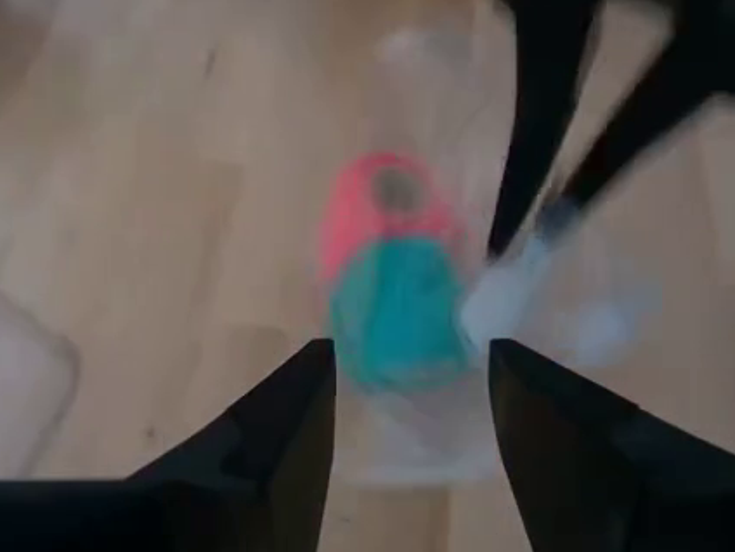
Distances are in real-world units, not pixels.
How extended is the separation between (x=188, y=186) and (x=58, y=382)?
0.129 meters

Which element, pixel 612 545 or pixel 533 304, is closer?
pixel 612 545

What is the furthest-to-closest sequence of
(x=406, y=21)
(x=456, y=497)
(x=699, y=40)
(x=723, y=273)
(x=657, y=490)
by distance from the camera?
(x=406, y=21) > (x=723, y=273) > (x=456, y=497) > (x=699, y=40) > (x=657, y=490)

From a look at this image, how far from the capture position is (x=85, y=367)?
0.957 feet

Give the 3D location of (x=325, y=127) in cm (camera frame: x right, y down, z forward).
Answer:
(-2.6, -9.1, 34.4)

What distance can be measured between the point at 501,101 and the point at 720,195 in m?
0.131

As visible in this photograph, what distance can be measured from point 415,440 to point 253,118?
0.217 metres

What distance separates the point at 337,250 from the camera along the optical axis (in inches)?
12.10

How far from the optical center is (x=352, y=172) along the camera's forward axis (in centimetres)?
32.8

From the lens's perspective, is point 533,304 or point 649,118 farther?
point 533,304

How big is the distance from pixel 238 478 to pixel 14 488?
0.025 m

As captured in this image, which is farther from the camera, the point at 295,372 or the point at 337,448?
the point at 337,448

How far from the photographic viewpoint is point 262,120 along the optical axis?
349mm

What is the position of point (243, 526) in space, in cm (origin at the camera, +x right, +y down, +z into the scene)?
(-1.1, 2.3, 5.1)

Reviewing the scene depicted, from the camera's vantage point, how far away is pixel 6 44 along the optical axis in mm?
399

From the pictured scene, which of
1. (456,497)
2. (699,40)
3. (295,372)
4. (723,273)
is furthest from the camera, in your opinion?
(723,273)

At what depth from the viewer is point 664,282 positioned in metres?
0.286

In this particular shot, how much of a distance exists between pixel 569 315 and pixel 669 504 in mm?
239

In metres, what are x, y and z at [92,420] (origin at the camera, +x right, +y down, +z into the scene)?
(-0.138, 0.073, 0.280)

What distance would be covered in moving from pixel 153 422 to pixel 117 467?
0.085 ft

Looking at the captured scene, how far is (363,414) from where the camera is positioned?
0.271 m

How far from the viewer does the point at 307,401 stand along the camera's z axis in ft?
0.255

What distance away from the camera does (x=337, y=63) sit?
36.4 cm
